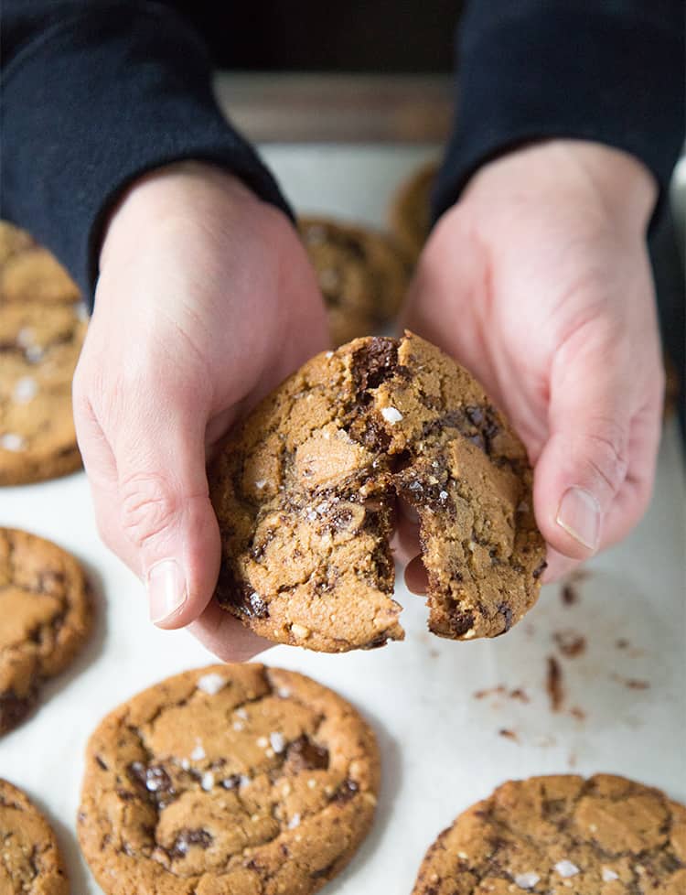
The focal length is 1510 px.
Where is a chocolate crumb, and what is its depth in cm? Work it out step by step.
Pixel: (554, 684)
Endpoints: (552, 656), (557, 711)
Size in pixels = sqrt((557 - 552)^2 + (711 - 656)^2) = 55 px
Real size ≈ 1.9 cm
Depth = focal length * real size / size in pixels = 1510 * 1.9 / 55 = 52.2 cm
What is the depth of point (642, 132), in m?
0.57
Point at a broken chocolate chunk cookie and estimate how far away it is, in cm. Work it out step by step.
Pixel: (352, 490)
Endpoints: (220, 522), (530, 479)
Size in pixels = sqrt((530 - 220)^2 + (522 - 479)^2) = 313 px
Real size ≈ 9.0 cm
Depth = focal length * real size / size in pixels = 1510 * 9.0 / 313 = 43.4 cm
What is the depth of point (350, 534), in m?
0.42
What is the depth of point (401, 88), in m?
0.74
